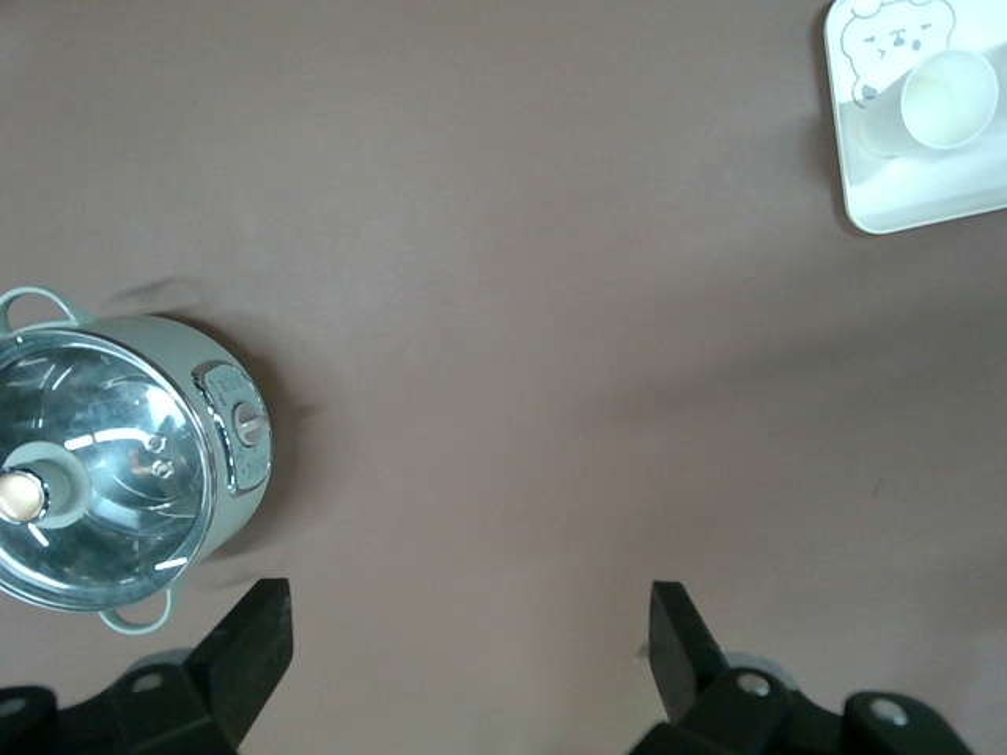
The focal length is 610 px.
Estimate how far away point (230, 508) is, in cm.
53.6
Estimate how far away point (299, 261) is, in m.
0.60
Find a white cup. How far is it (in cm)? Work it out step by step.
Position in the image: (938, 109)
Edges: (907, 75), (957, 147)
Size in pixels = √((957 - 907)² + (147 - 75)²) = 88 px
Actual size ≈ 7.6 cm
Depth = focal length · actual size / size in pixels = 610 · 7.6 / 88 = 52.7 cm
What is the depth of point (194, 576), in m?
0.66
